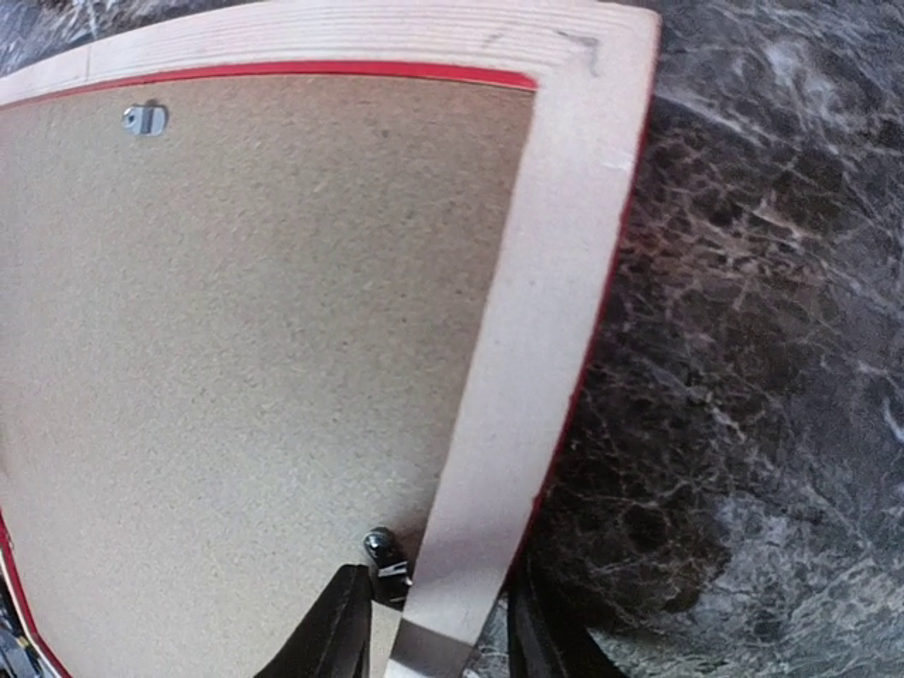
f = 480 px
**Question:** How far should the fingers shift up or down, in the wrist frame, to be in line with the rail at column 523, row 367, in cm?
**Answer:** 5.0 up

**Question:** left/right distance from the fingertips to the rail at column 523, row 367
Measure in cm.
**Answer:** 1.3 right

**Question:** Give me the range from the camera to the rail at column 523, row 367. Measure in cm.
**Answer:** 7.6

